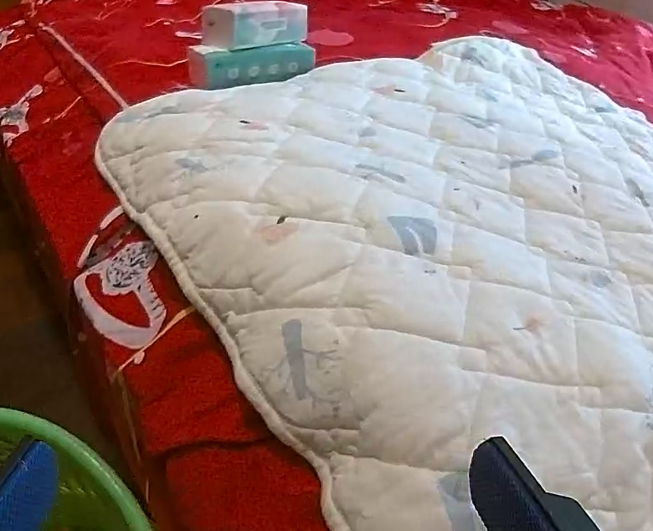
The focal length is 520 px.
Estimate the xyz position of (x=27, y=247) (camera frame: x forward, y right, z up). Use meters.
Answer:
(1.144, -0.747, 0.055)

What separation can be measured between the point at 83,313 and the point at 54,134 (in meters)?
0.355

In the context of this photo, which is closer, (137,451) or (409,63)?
(137,451)

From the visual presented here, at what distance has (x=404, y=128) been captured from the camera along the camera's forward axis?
1.793ft

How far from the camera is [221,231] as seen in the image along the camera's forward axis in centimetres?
37.0

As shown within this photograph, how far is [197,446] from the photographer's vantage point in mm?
326

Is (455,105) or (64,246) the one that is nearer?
(64,246)

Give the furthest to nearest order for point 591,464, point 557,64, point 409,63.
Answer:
point 557,64 > point 409,63 > point 591,464

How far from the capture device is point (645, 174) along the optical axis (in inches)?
21.41

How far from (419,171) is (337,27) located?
56.2 centimetres

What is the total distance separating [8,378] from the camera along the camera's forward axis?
0.863 m

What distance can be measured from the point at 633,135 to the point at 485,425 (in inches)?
23.95

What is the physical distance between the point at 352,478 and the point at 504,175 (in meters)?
0.349

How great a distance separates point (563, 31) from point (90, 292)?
4.385ft

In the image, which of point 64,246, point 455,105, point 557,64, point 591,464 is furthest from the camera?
point 557,64

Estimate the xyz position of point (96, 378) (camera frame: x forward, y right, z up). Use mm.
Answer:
(480, -232, -115)

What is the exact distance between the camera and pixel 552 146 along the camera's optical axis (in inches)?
21.78

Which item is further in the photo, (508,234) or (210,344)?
(508,234)

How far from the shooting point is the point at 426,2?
1247 mm

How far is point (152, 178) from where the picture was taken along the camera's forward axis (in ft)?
1.500

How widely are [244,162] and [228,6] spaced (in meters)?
0.295

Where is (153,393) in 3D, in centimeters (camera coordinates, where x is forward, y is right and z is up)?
(36.2, -12.8, -9.5)

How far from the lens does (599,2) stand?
1703 mm
